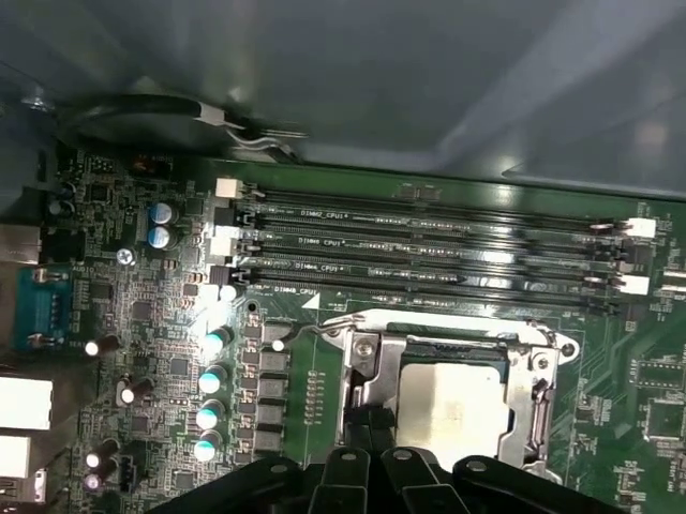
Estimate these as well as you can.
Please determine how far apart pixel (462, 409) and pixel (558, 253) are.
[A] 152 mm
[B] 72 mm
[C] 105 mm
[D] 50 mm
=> [B]
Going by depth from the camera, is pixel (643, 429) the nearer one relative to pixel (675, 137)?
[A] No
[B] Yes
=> [A]
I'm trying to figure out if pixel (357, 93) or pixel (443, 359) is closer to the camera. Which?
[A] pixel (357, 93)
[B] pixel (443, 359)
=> [A]
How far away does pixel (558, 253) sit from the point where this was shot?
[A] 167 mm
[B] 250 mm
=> [A]
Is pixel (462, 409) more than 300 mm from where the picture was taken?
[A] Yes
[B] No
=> [B]
